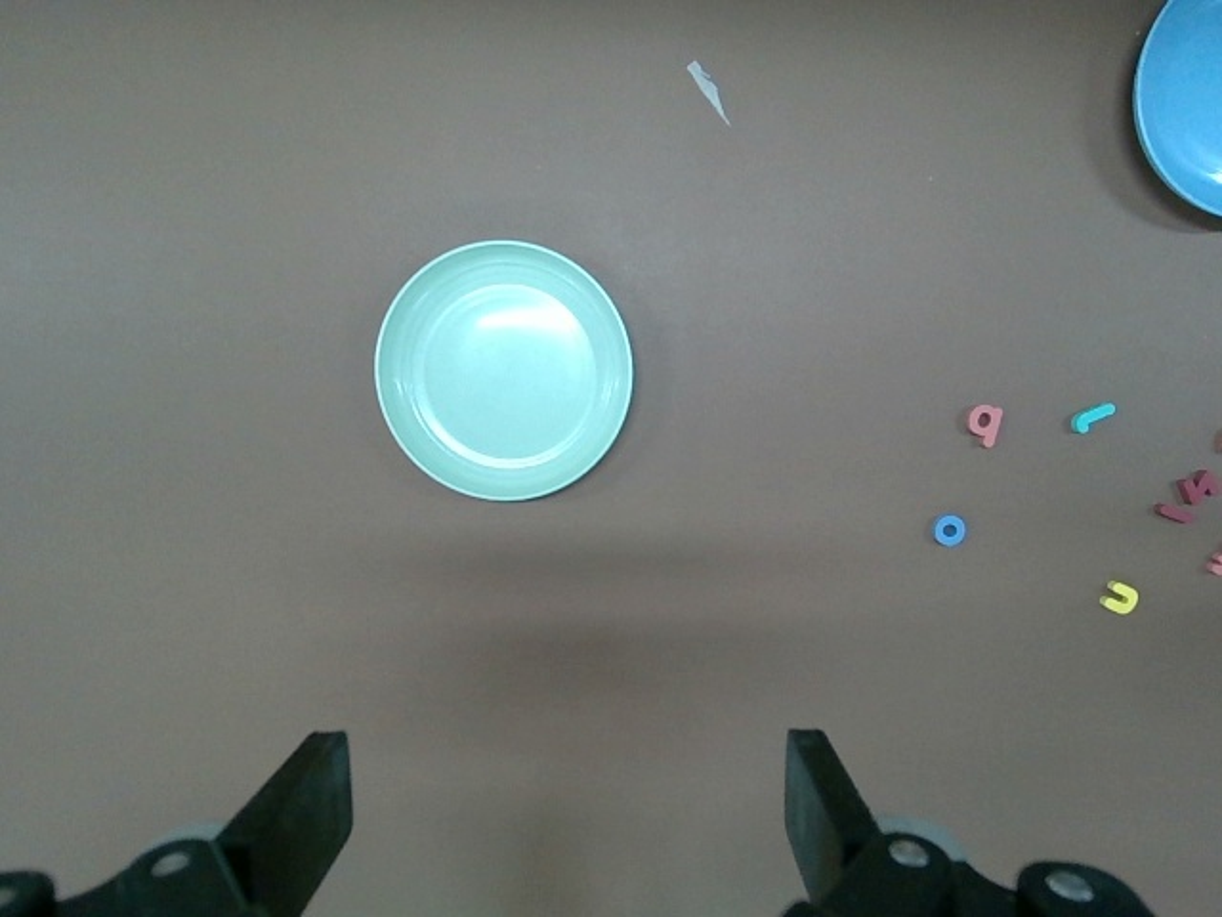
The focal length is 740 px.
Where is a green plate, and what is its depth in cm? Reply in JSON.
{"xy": [503, 362], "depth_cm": 58.4}
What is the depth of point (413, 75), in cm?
56.2
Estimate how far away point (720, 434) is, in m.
0.59
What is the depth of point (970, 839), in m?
0.63
